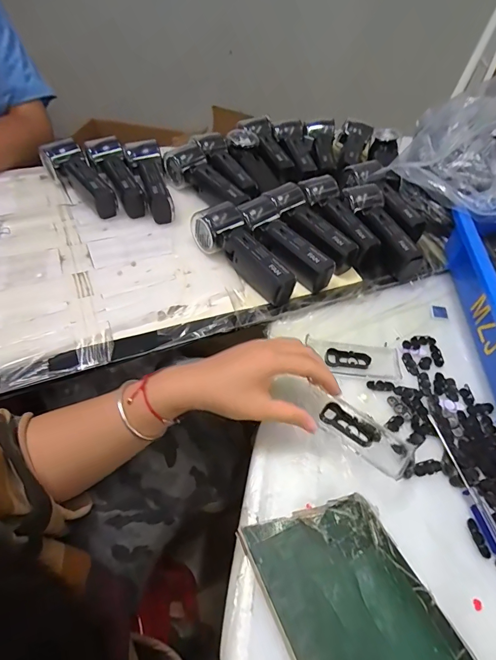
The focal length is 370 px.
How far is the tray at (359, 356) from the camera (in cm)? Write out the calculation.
Endpoints: (305, 343), (398, 357)
Real size ≈ 10.7 cm
Apparent size = √((398 − 305)² + (357 − 343)²) = 94 px
Depth = focal length × real size / apparent size = 370 × 10.7 / 94 = 42.1 cm
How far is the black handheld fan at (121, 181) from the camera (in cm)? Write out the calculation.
Endpoints: (99, 138), (136, 218)
Real size ≈ 13.5 cm
Apparent size = √((136 − 99)² + (218 − 138)²) = 88 px
Depth = focal length × real size / apparent size = 370 × 13.5 / 88 = 56.8 cm
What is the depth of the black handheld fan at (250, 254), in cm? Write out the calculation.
Endpoints: (205, 209), (282, 305)
Real size ≈ 15.9 cm
Apparent size = √((282 − 205)² + (305 − 209)²) = 123 px
Depth = focal length × real size / apparent size = 370 × 15.9 / 123 = 47.8 cm
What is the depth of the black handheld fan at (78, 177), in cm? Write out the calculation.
Endpoints: (51, 143), (109, 218)
Real size ≈ 14.4 cm
Apparent size = √((109 − 51)² + (218 − 143)²) = 95 px
Depth = focal length × real size / apparent size = 370 × 14.4 / 95 = 56.1 cm
